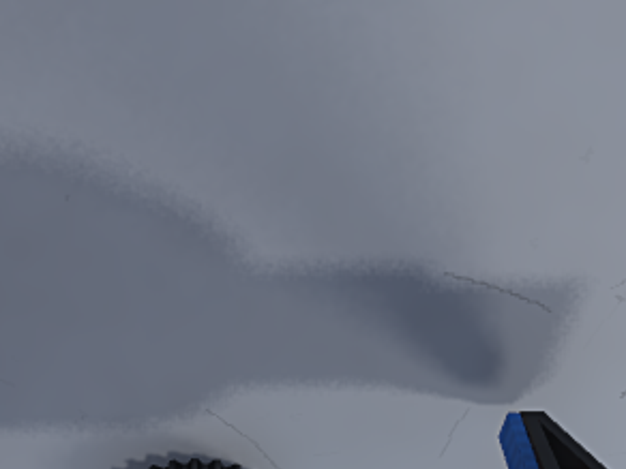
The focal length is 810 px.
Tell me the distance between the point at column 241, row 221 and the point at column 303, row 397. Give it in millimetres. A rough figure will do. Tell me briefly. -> Estimated: 39 millimetres.
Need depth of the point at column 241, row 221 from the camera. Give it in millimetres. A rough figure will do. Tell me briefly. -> It's 108 millimetres away.
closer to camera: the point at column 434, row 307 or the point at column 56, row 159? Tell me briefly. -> The point at column 56, row 159 is closest.
